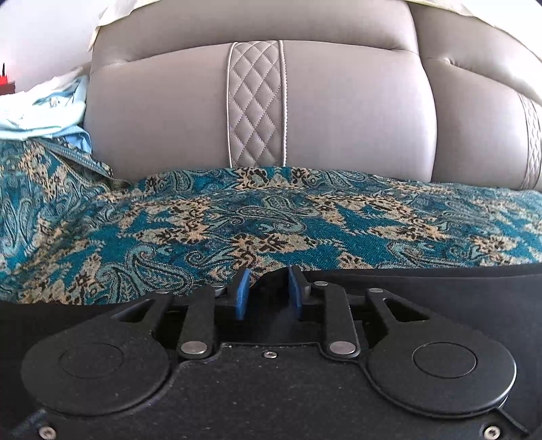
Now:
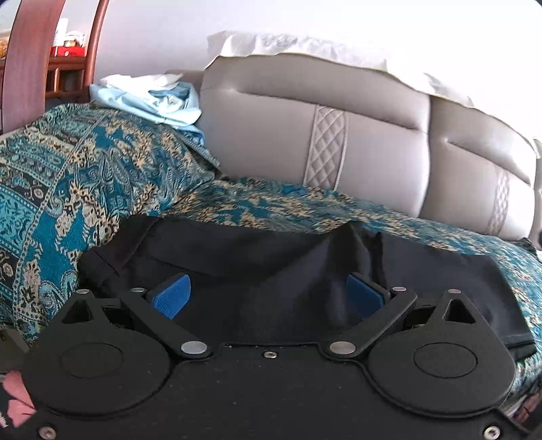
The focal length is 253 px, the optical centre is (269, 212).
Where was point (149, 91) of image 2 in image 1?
[36, 102]
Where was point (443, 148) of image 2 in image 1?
[446, 72]
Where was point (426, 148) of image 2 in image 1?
[422, 74]
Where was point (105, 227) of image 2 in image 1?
out of view
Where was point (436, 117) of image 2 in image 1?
[424, 30]
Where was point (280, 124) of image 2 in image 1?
[178, 84]
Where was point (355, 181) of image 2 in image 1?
[316, 142]
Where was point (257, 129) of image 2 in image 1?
[148, 102]
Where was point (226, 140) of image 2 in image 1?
[113, 132]
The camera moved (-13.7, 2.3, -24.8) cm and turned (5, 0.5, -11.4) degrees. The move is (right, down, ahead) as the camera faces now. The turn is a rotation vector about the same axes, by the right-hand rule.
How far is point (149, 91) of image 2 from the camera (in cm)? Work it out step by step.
Same point in image 1: (36, 102)
Lens distortion: too large to triangulate
Estimated depth ~ 62.7 cm
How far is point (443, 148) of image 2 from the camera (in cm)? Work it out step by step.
Same point in image 1: (446, 72)
Lens distortion: too large to triangulate
Estimated depth ~ 62.7 cm
